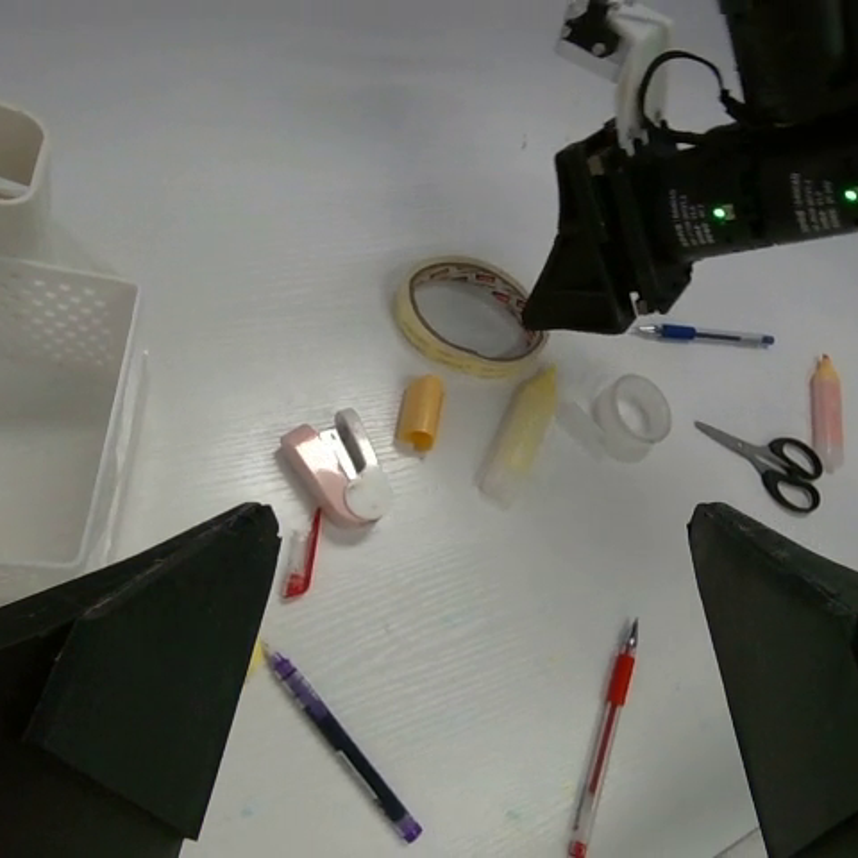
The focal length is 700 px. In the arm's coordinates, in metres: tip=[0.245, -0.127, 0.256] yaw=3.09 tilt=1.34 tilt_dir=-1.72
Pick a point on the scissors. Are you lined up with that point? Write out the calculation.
Scissors: at (773, 460)
Spot straight below the gripper: (309, 656)
Gap right in the image ≈ 0.328 m
Gap up in the image ≈ 0.160 m
Image right, in the arm's axes = (cos(yaw), sin(yaw)) = (cos(3.09), sin(3.09)) = (-0.999, 0.052)
Image up, in the arm's axes = (-sin(yaw), cos(yaw)) = (-0.052, -0.999)
Move = gap right · image right + gap up · image up = 0.328 · (-0.999, 0.052) + 0.160 · (-0.052, -0.999) = (-0.336, -0.143) m
New position = tip + move = (0.245, -0.127) + (-0.336, -0.143) = (-0.091, -0.270) m
Length of the move = √((-0.336)² + (-0.143)²) = 0.365 m
Lined up (within 0.02 m)? 0.365 ≥ 0.02, so no
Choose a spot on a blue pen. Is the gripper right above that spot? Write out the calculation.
Blue pen: at (660, 331)
Spot straight below the gripper: (309, 656)
Gap right in the image ≈ 0.231 m
Gap up in the image ≈ 0.246 m
Image right, in the arm's axes = (cos(yaw), sin(yaw)) = (cos(3.09), sin(3.09)) = (-0.999, 0.052)
Image up, in the arm's axes = (-sin(yaw), cos(yaw)) = (-0.052, -0.999)
Move = gap right · image right + gap up · image up = 0.231 · (-0.999, 0.052) + 0.246 · (-0.052, -0.999) = (-0.244, -0.234) m
New position = tip + move = (0.245, -0.127) + (-0.244, -0.234) = (0.001, -0.361) m
Length of the move = √((-0.244)² + (-0.234)²) = 0.338 m
Lined up (within 0.02 m)? 0.338 ≥ 0.02, so no
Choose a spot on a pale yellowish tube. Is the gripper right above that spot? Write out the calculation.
Pale yellowish tube: at (510, 463)
Spot straight below the gripper: (309, 656)
Gap right in the image ≈ 0.106 m
Gap up in the image ≈ 0.119 m
Image right, in the arm's axes = (cos(yaw), sin(yaw)) = (cos(3.09), sin(3.09)) = (-0.999, 0.052)
Image up, in the arm's axes = (-sin(yaw), cos(yaw)) = (-0.052, -0.999)
Move = gap right · image right + gap up · image up = 0.106 · (-0.999, 0.052) + 0.119 · (-0.052, -0.999) = (-0.112, -0.113) m
New position = tip + move = (0.245, -0.127) + (-0.112, -0.113) = (0.133, -0.240) m
Length of the move = √((-0.112)² + (-0.113)²) = 0.159 m
Lined up (within 0.02 m)? 0.159 ≥ 0.02, so no
